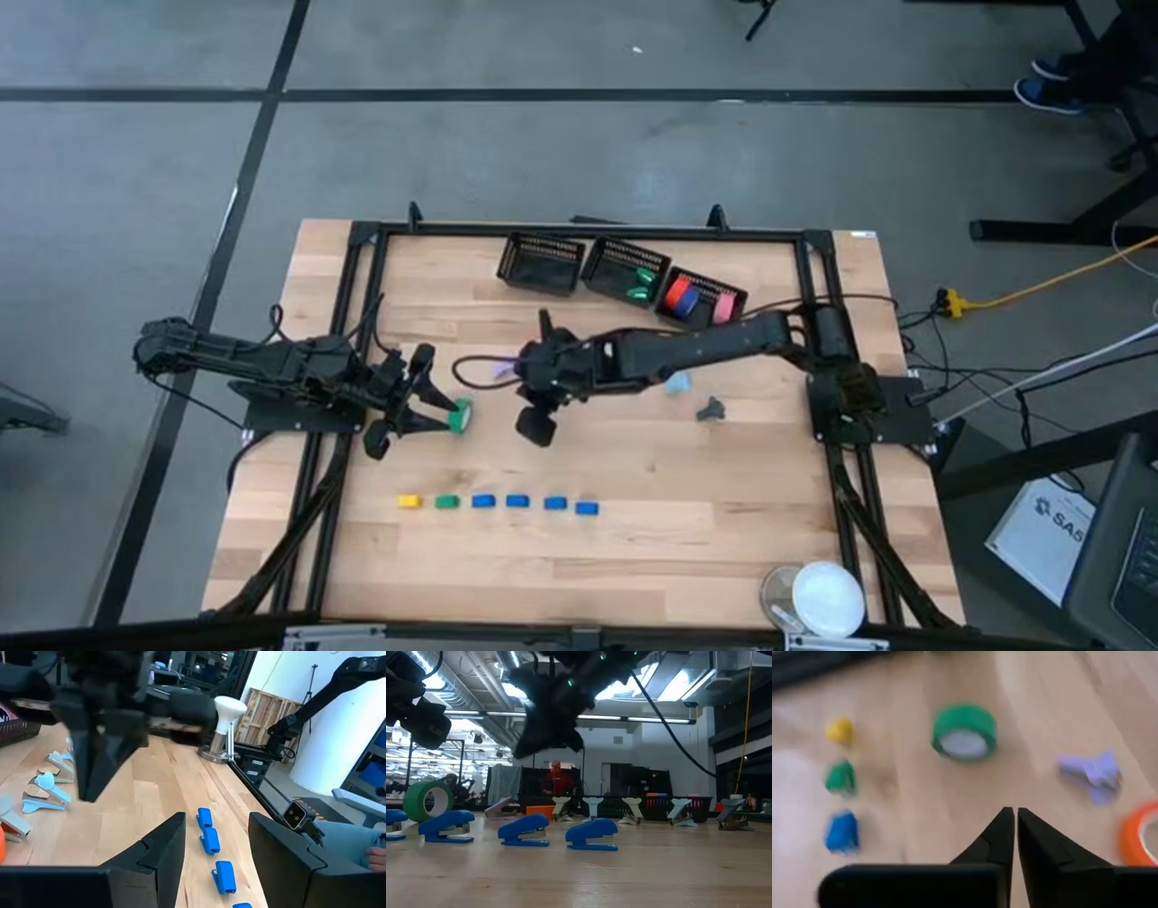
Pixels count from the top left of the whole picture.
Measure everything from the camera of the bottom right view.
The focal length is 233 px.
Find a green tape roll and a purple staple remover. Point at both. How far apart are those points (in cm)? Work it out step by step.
Green tape roll: at (964, 732), depth ≈ 20.0 cm
Purple staple remover: at (1093, 772), depth ≈ 18.5 cm
Offset across the image ≈ 11.1 cm
Depth offset = 20.0 − 18.5 = 1.5 cm
Straight-line distance = √(offset across the image² + depth offset²) = √(11.1² + 1.5²) = 11.2 cm
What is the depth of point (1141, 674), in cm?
25.6
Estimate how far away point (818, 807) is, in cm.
25.1
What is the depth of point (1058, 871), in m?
0.056
